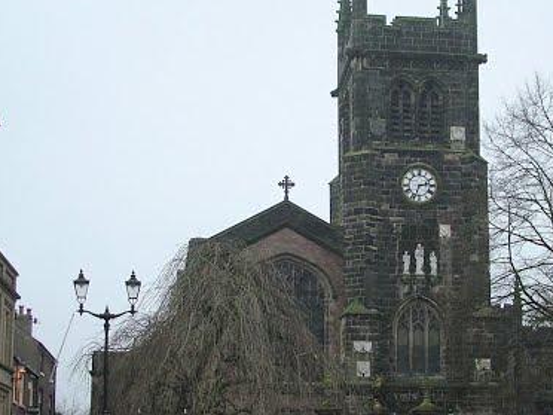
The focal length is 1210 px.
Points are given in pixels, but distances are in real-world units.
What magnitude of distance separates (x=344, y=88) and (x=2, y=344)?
20.0 m

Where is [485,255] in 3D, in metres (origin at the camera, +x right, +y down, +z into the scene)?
(7.44, 1.69, 42.90)

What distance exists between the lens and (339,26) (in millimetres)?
62813

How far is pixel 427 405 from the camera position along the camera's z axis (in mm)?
26153

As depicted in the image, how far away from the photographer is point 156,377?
32.8 meters

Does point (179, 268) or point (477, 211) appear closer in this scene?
point (179, 268)

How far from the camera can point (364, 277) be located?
51063mm

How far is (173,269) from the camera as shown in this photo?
35.3 m

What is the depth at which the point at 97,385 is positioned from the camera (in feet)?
116

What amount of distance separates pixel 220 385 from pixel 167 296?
322 cm

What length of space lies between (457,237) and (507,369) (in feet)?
27.4

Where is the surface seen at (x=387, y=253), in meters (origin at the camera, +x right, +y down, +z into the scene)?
(4.74, 1.97, 51.71)

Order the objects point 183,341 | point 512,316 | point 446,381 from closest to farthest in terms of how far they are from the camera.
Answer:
point 183,341, point 512,316, point 446,381

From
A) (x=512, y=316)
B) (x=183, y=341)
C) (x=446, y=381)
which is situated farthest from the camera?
(x=446, y=381)

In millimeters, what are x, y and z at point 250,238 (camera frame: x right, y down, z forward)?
(-1123, 1353, 52554)

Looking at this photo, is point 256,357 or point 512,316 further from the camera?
point 512,316

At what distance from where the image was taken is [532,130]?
34403 millimetres

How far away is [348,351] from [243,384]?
17.0 metres

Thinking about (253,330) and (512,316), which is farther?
(512,316)

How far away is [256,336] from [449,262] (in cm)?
2011

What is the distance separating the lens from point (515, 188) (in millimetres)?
34523

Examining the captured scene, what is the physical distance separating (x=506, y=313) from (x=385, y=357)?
21.5 feet

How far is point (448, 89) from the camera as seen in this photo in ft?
177
